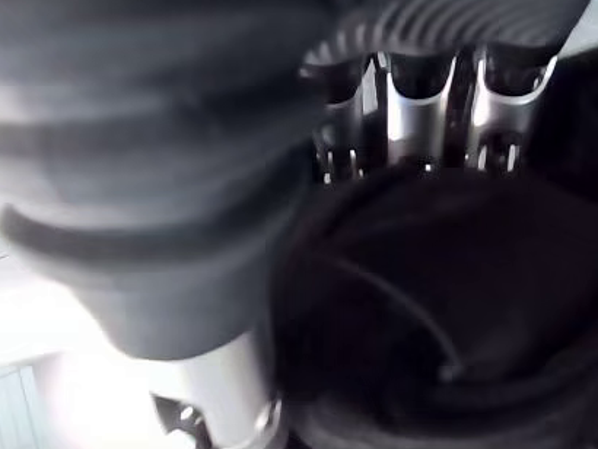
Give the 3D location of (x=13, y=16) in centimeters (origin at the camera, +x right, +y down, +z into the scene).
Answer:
(-2.7, -1.9, 4.8)

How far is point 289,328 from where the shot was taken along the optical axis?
0.120 meters

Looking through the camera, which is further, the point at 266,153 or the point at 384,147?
the point at 384,147

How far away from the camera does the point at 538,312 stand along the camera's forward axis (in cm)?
10.6

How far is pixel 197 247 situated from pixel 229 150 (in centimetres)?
1.6

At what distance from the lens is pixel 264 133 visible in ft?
0.217

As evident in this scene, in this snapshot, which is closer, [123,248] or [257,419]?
[123,248]

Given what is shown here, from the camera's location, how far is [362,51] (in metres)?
0.096

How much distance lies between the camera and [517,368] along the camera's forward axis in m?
0.106

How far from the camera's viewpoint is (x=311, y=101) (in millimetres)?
72

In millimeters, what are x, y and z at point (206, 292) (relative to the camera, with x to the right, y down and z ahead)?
(-15, 11, 76)

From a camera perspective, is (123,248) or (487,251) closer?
(123,248)

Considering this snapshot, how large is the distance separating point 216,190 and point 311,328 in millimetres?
64

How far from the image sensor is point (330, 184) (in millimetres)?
119

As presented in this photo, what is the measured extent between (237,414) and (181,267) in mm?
48

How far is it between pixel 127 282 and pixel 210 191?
0.79 inches

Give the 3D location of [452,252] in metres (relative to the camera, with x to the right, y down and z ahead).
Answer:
(0.040, 0.007, 0.117)

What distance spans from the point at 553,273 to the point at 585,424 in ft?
0.132

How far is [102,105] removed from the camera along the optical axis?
0.183ft

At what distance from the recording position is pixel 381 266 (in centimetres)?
11.4

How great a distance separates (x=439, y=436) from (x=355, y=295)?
0.040 m
